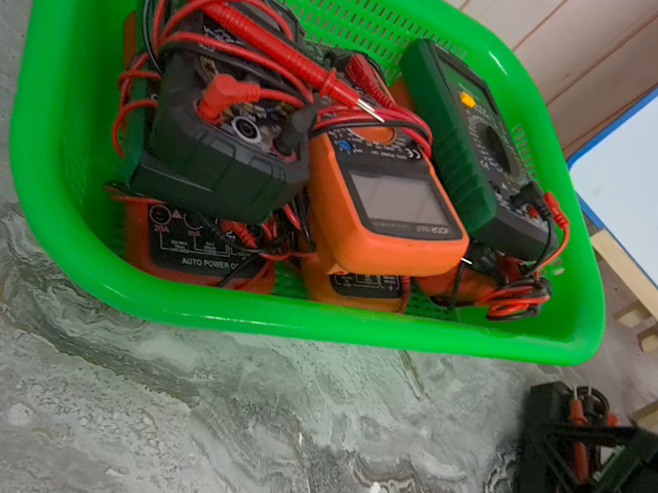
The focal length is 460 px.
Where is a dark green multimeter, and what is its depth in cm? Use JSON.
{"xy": [475, 156], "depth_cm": 28.1}
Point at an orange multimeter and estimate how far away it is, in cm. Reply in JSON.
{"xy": [384, 221], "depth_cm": 22.9}
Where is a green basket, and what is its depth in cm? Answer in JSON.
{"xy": [361, 8], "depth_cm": 32.6}
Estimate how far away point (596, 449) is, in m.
0.340
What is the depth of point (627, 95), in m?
0.459
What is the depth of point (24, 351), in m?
0.232
